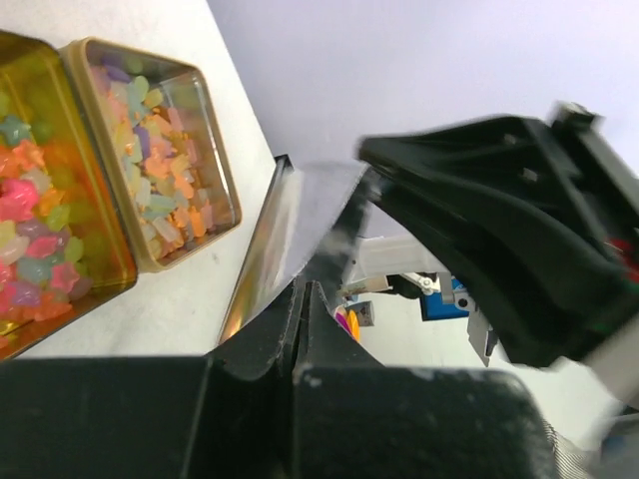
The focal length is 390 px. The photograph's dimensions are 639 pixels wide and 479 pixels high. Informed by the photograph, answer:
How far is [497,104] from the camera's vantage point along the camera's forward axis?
2.356 feet

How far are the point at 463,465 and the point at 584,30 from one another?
799 mm

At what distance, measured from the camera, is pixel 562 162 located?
16.2 cm

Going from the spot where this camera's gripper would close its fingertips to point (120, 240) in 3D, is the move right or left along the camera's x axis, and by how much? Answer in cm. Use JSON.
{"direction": "left", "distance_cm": 14.1}

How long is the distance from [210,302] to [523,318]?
0.386m

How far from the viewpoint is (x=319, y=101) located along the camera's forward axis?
2.457 ft

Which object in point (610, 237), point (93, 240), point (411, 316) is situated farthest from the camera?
point (411, 316)

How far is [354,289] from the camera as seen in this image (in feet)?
3.401

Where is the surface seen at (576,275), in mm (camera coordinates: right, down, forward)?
(87, 11, 131)

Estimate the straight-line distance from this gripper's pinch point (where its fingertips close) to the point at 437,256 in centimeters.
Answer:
7.4

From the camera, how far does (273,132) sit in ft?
2.637

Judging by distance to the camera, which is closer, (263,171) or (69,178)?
(69,178)

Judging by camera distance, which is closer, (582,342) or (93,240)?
(582,342)

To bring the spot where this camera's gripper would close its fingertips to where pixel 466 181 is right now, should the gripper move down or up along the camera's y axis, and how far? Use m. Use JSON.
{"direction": "up", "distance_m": 0.044}

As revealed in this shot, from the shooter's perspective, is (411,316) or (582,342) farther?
(411,316)

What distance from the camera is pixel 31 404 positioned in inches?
1.22

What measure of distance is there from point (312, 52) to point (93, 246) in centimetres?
54.0

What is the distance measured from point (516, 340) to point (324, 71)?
0.652 meters

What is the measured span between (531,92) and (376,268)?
18.44 inches

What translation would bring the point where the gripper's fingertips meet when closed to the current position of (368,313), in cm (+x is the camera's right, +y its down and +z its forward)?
(14.3, 17.0, 90.6)

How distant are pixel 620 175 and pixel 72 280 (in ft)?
1.055

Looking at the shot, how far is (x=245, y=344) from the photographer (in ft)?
0.277

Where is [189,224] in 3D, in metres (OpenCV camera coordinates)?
(-0.140, -0.022, 0.427)

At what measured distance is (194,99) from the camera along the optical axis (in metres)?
0.443

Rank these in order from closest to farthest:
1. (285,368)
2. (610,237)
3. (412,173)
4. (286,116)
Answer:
(285,368), (610,237), (412,173), (286,116)

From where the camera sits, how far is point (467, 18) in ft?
2.034

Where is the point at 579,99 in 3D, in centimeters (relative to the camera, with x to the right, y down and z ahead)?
(47.0, -26.0, 69.5)
